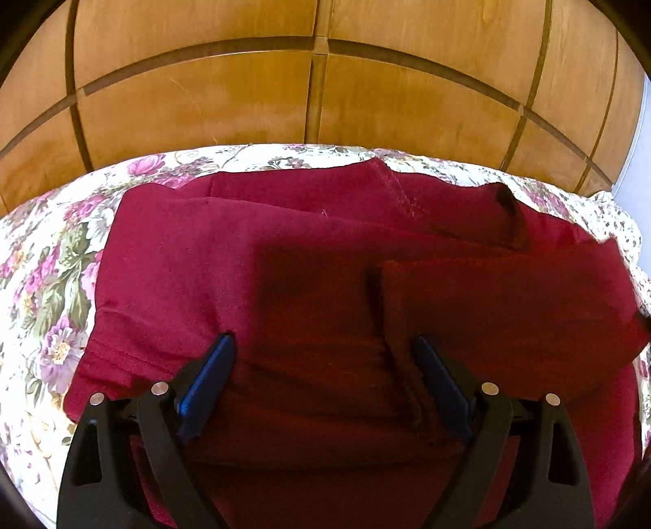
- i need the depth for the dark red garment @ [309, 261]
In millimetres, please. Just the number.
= 120
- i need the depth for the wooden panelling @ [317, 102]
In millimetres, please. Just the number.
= 278
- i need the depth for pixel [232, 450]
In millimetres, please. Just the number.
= 73
